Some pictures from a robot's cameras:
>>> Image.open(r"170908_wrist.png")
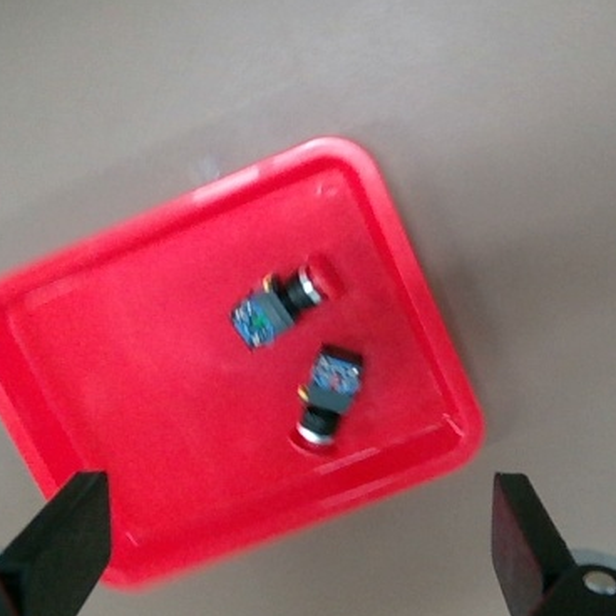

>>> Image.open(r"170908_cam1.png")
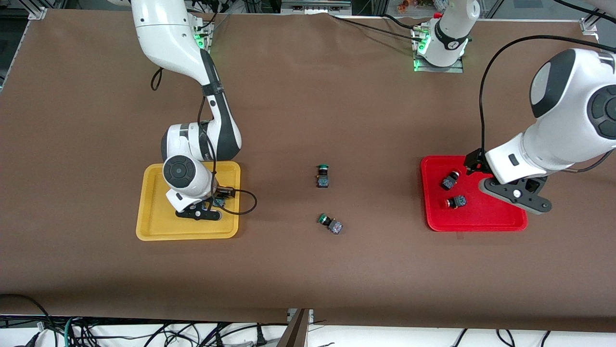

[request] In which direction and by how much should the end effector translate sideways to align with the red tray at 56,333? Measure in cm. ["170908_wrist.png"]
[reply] 21.3 centimeters left
